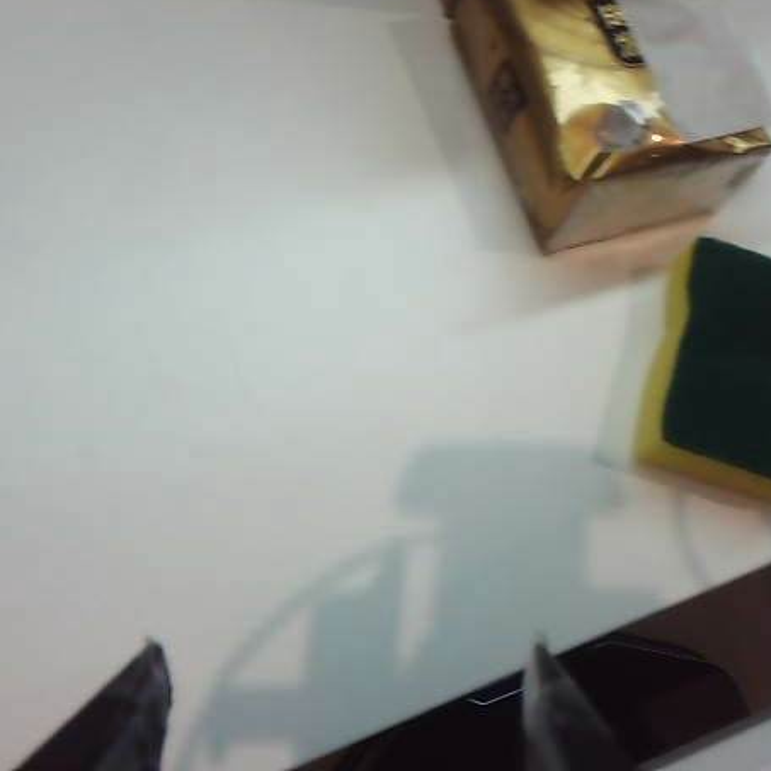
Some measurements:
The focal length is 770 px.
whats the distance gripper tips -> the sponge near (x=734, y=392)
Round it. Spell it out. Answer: twenty-seven centimetres
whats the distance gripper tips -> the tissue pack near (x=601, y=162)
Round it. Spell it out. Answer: twenty-seven centimetres
